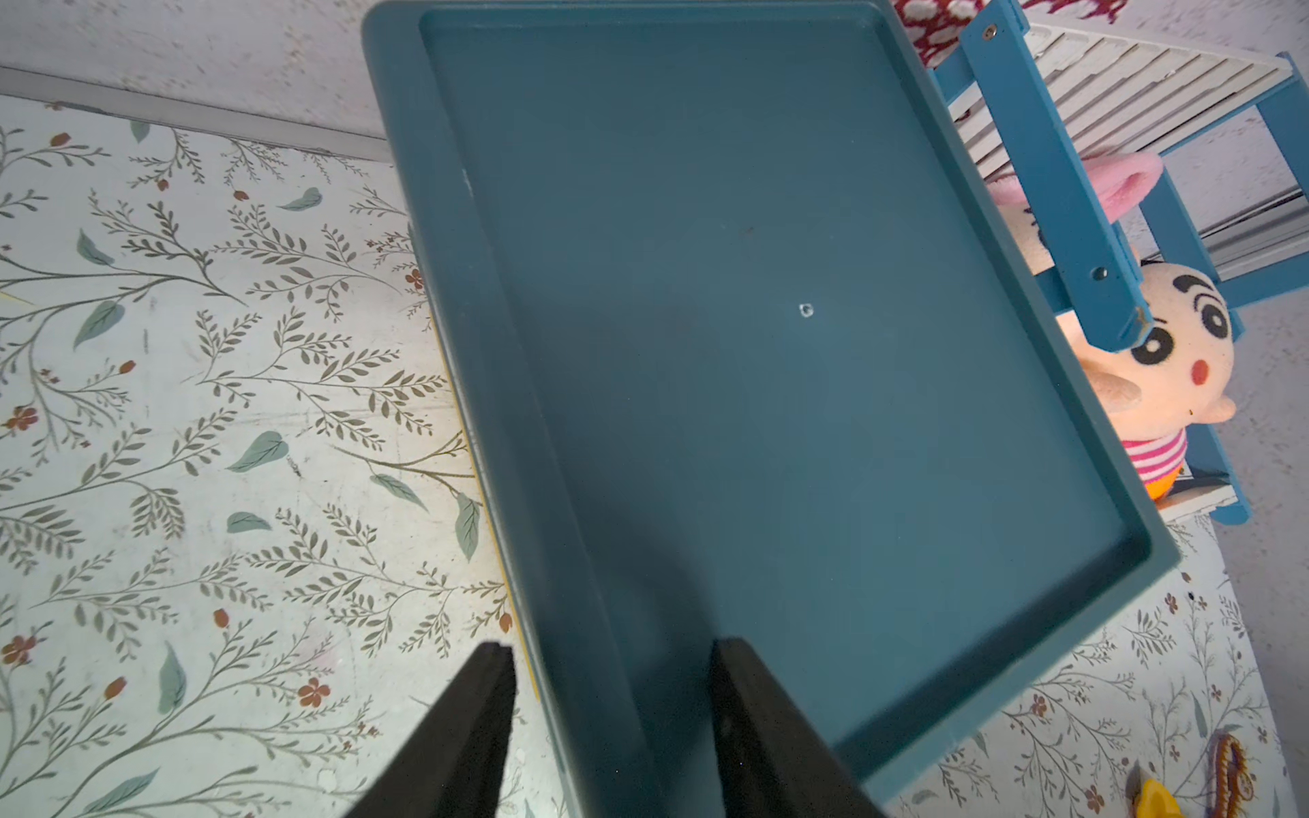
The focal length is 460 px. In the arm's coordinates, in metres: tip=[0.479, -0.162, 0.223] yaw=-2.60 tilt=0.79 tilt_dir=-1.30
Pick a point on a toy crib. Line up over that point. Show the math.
Toy crib: at (1057, 66)
Going straight down, the gripper lands at: (623, 664)
Error right in the image ≈ 0.252 m
Error up in the image ≈ 0.257 m
Image right, in the arm's axes = (cos(yaw), sin(yaw)) = (cos(-2.60), sin(-2.60)) = (-0.857, -0.516)
Image up, in the arm's axes = (-sin(yaw), cos(yaw)) = (0.516, -0.857)
Move = error right × image right + error up × image up = 0.252 × (-0.857, -0.516) + 0.257 × (0.516, -0.857) = (-0.083, -0.350) m
New position = tip + move = (0.479, -0.162) + (-0.083, -0.350) = (0.396, -0.512) m
Distance to move = √((-0.083)² + (-0.350)²) = 0.360 m
Lined up before the move (within 0.02 m)? 0.360 ≥ 0.02, so no
